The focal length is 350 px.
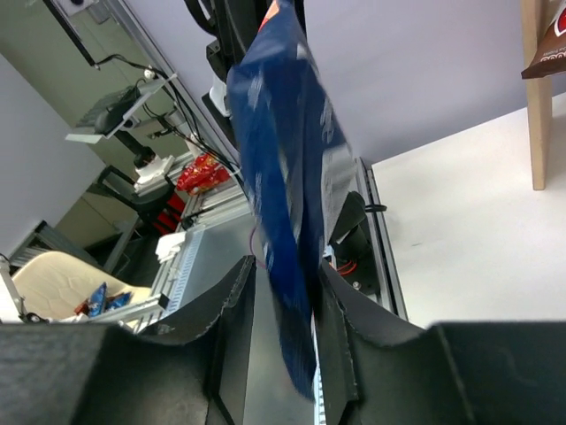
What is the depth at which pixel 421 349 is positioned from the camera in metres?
0.04

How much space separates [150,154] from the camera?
1414 mm

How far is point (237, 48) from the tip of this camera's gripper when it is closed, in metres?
0.20

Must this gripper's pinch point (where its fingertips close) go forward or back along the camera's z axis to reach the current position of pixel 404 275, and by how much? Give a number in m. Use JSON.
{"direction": "forward", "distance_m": 0.416}

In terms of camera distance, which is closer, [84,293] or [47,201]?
[84,293]

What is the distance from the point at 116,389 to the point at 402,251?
0.61 metres

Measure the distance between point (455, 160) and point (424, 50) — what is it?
23.3cm

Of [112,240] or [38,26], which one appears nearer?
[38,26]

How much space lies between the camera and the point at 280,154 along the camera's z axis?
3.97 inches

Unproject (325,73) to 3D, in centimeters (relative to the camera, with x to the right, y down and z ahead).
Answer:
(8.3, -30.7, 74.1)

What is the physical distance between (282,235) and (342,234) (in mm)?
453

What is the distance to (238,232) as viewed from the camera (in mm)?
891

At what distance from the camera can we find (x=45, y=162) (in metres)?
2.19

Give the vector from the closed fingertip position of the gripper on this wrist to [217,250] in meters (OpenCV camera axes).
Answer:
(-0.174, 0.066, 0.732)

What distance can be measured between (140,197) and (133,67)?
30.38 inches

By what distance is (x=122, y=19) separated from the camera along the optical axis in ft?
2.21

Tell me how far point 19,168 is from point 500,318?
2474 mm

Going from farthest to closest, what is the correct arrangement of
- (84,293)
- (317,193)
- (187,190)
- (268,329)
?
(84,293) → (187,190) → (268,329) → (317,193)

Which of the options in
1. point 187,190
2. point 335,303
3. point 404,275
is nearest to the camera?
point 335,303

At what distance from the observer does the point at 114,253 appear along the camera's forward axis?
2.59 metres

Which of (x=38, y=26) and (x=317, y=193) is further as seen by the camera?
(x=38, y=26)

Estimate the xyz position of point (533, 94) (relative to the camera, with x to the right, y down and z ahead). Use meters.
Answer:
(0.329, -0.162, 0.455)

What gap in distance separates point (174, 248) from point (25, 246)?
1509mm

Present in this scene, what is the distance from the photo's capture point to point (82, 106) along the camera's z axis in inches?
90.76

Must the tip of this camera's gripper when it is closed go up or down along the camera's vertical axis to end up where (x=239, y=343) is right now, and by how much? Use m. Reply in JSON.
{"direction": "down", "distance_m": 0.017}

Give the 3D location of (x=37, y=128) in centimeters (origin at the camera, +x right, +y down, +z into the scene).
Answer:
(-159.9, -56.1, 219.8)

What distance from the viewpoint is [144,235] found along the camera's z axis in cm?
286.0
